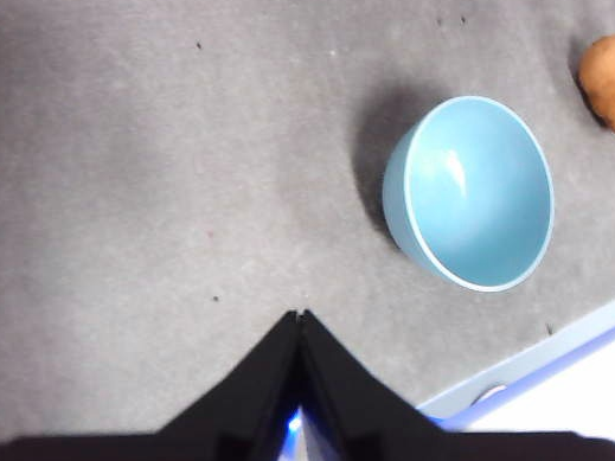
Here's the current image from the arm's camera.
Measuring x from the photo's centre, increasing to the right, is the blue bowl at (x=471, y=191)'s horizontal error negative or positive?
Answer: Positive.
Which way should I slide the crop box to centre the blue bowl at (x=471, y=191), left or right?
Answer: Right.
